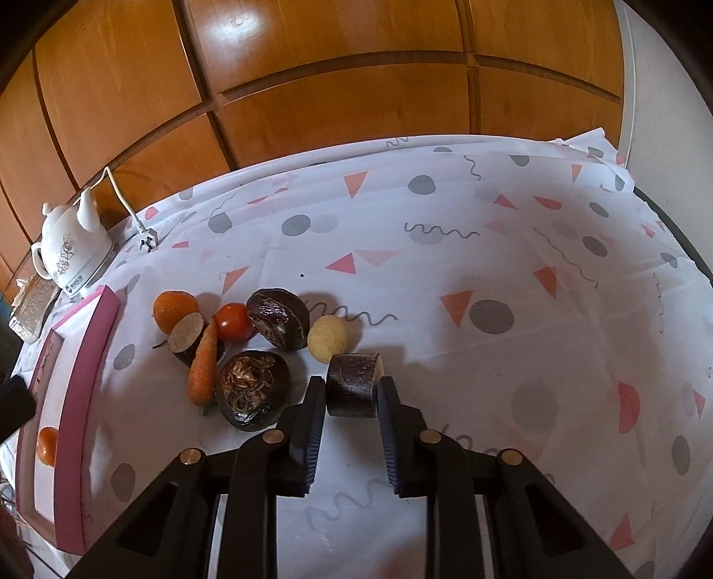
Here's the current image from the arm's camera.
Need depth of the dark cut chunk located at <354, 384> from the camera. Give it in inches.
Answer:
4.6 inches
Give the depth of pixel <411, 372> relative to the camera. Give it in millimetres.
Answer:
148 millimetres
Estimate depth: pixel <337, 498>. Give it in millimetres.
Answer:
109 millimetres
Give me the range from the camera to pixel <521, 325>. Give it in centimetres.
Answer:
15.1 centimetres
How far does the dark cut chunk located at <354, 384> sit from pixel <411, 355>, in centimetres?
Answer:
5.1 centimetres
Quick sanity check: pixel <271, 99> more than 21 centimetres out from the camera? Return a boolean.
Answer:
true
